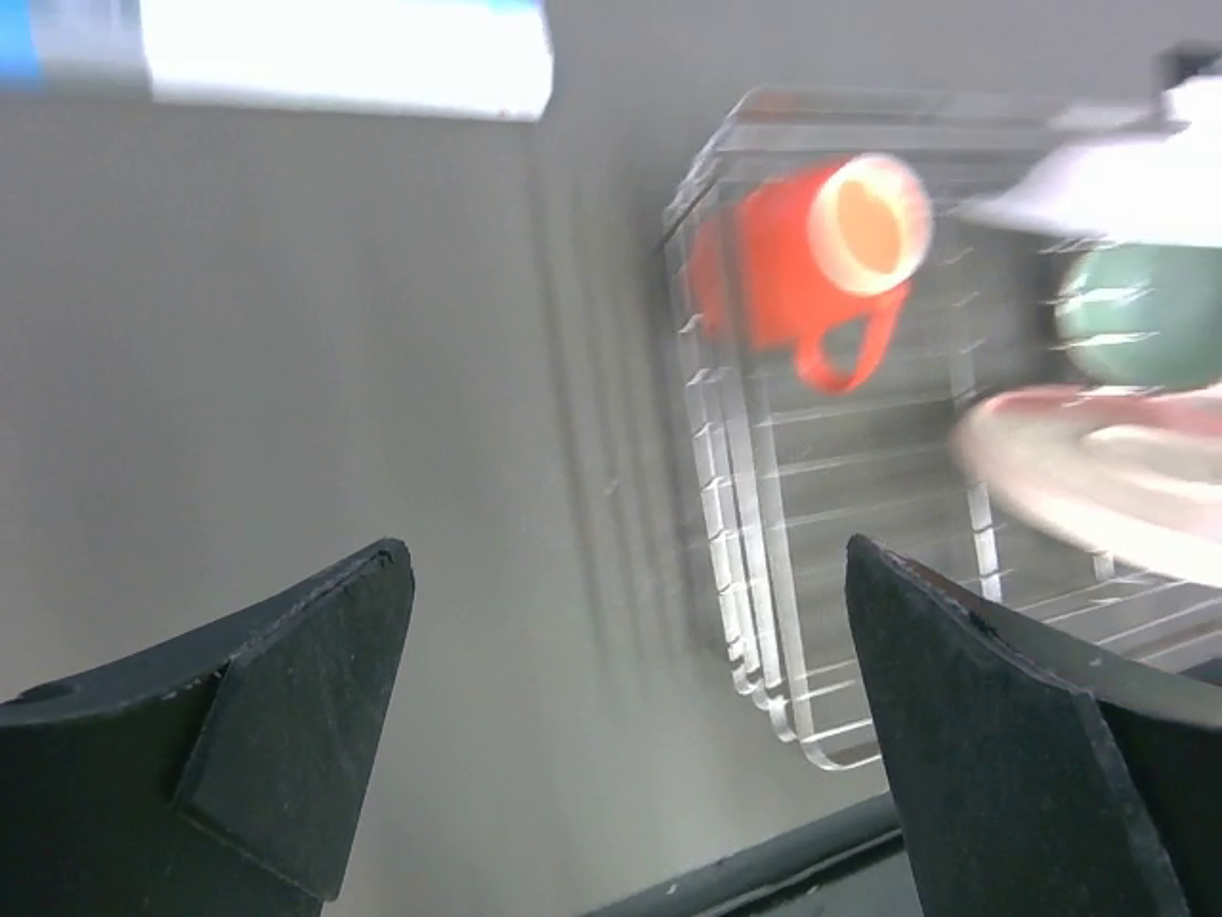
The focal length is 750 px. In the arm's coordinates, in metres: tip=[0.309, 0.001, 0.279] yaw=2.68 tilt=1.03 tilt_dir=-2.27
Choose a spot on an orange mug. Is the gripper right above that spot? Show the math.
Orange mug: at (833, 237)
Spot straight below the gripper: (453, 548)
Error right in the picture ~ 0.143 m
Error up in the picture ~ 0.135 m
Picture right, in the arm's axes = (cos(yaw), sin(yaw)) = (cos(2.68), sin(2.68)) = (-0.895, 0.445)
Picture up, in the arm's axes = (-sin(yaw), cos(yaw)) = (-0.445, -0.895)
Move = error right * picture right + error up * picture up = 0.143 * (-0.895, 0.445) + 0.135 * (-0.445, -0.895) = (-0.188, -0.057) m
New position = tip + move = (0.309, 0.001) + (-0.188, -0.057) = (0.121, -0.056) m
Distance to move = sqrt((-0.188)**2 + (-0.057)**2) = 0.196 m
Lined up (within 0.02 m)? 0.196 >= 0.02, so no
